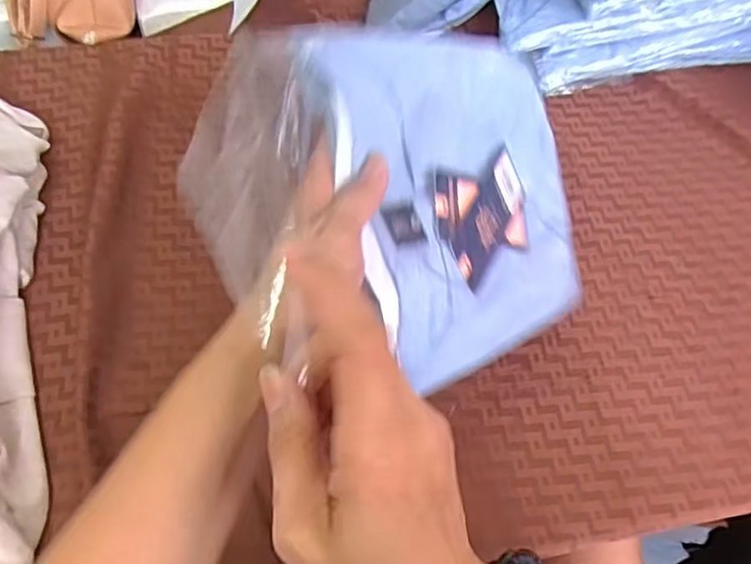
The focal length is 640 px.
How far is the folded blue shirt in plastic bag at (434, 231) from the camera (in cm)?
39.3
